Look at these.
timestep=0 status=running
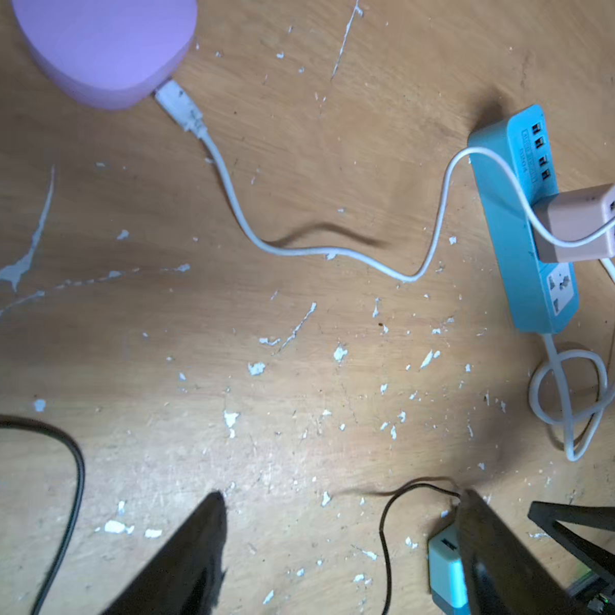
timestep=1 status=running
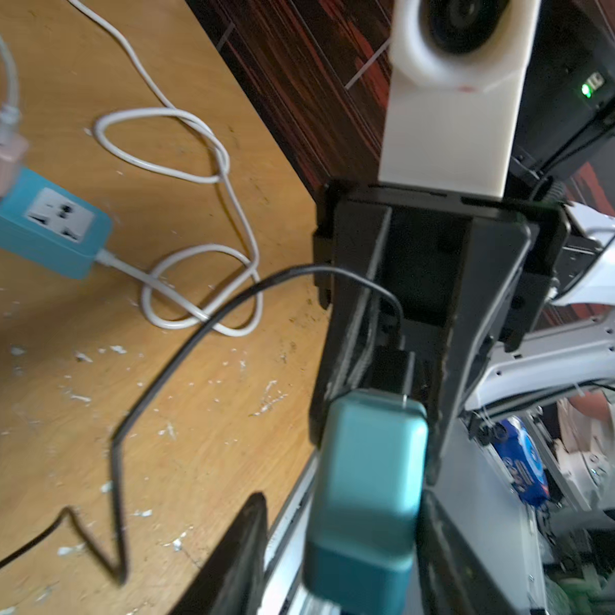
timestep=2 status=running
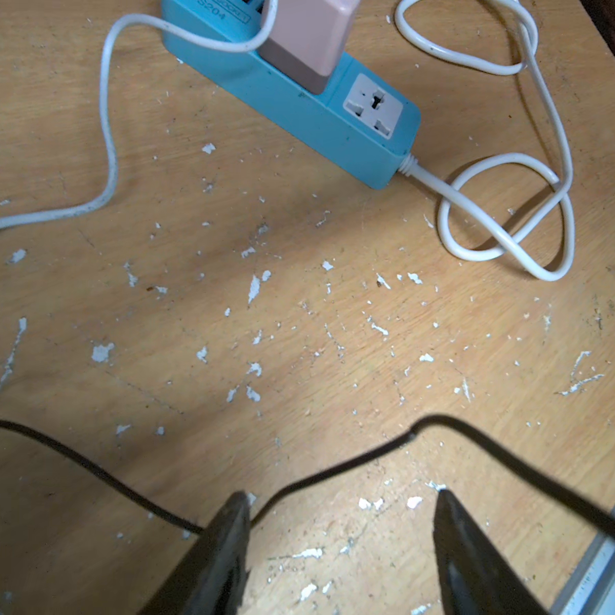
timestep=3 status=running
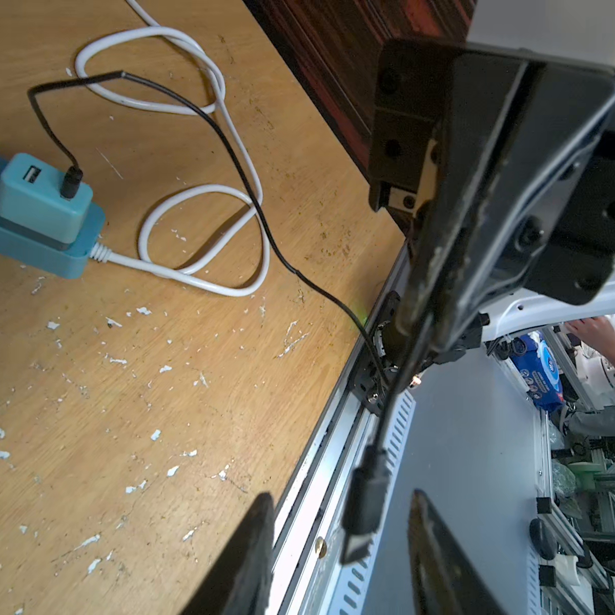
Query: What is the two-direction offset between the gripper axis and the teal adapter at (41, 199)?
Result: 6.7 inches left / 2.1 inches up
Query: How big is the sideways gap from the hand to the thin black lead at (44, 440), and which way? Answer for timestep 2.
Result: 4.5 inches left
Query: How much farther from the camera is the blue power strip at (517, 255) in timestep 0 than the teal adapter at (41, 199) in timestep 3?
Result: 2.4 inches
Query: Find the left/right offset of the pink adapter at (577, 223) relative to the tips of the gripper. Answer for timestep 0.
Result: 6.1 inches right
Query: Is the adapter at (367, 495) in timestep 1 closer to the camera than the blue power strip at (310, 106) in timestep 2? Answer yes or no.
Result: Yes
